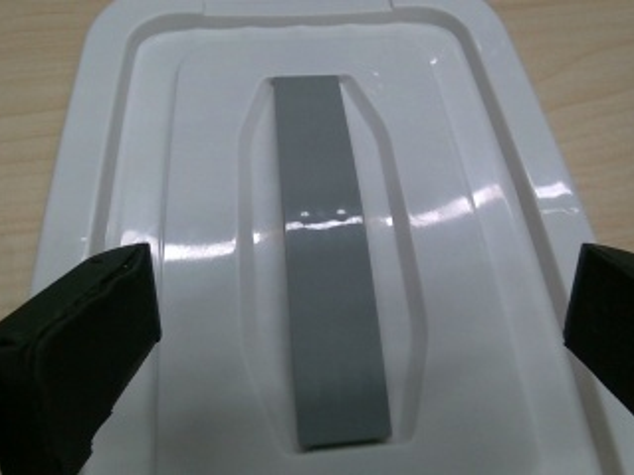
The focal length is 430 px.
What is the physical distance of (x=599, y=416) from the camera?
0.115 m

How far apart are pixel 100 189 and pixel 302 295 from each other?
75mm

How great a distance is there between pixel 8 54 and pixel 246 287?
142mm

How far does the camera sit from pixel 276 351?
12.4 centimetres

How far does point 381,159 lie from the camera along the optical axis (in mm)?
152

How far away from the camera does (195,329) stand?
124 mm

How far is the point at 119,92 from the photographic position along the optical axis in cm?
15.8

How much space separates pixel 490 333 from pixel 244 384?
0.074 meters

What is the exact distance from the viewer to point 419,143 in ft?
0.511

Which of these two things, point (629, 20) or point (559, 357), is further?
point (629, 20)

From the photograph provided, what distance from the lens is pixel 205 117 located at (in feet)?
0.512

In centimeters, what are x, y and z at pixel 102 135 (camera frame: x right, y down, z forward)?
(-7.4, -3.5, 14.9)

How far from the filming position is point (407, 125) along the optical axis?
0.160m

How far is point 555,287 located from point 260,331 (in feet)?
0.312

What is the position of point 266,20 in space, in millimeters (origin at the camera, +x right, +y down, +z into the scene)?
(-21, -90, 177)

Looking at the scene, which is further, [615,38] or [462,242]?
[615,38]

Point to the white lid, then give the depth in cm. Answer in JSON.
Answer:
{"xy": [321, 246], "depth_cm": 13.3}

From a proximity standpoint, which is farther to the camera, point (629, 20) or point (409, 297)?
point (629, 20)
